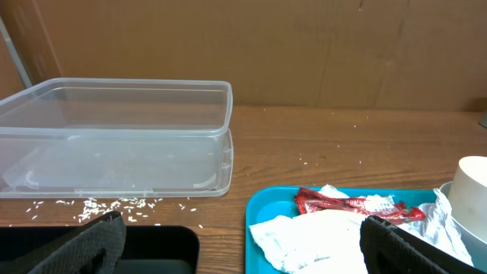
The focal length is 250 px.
Relative to my fingers, the small bowl near (472,243) is on my right.
The side offset from the fingertips to the white cup near (467,196) works out to 22.7 cm to the right.
For the fingertips to be even with the small bowl near (472,243), the arm must advance 9.9 cm.
